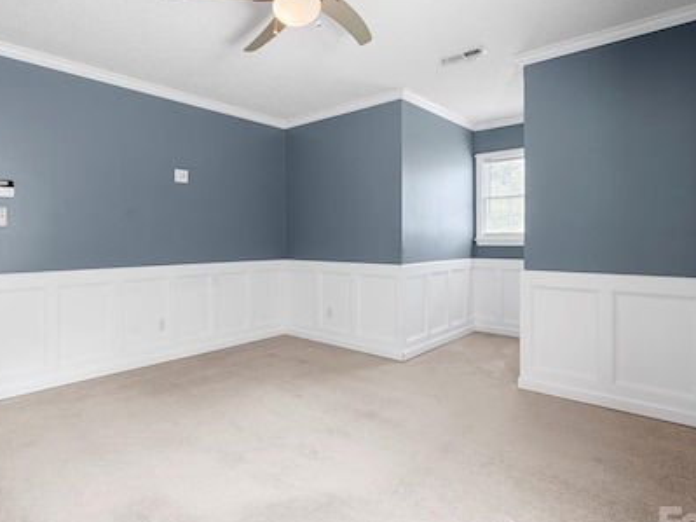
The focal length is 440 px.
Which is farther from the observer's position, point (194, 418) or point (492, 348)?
point (492, 348)

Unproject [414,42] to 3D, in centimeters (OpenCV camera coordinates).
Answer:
(47, -165, 336)

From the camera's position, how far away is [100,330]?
3.58 meters

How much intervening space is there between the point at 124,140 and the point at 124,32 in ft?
3.74

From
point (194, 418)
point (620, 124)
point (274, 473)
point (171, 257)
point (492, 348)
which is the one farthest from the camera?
point (492, 348)

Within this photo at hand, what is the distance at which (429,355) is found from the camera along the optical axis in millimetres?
4758

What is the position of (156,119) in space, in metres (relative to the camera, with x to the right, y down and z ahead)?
(-1.88, -1.38, 3.99)

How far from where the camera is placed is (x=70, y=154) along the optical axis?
333 cm

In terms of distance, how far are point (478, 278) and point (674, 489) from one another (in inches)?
144

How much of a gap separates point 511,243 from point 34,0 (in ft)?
17.7

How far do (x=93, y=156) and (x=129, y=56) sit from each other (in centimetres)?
91

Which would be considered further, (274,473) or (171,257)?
(171,257)

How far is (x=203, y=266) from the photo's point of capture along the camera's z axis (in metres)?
4.49

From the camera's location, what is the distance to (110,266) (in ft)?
12.1

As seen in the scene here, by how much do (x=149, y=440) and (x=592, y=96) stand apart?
12.6ft

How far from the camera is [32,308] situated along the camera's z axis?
124 inches

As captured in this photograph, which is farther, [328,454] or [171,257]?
[171,257]

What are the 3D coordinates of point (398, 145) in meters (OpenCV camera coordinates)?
(0.47, -1.18, 4.53)

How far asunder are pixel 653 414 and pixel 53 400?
13.7 feet

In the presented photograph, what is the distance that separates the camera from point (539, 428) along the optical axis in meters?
3.06

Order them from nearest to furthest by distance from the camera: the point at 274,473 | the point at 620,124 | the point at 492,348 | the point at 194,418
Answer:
the point at 274,473 → the point at 194,418 → the point at 620,124 → the point at 492,348

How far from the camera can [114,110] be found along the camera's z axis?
3.63 m

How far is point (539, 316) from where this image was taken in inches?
150
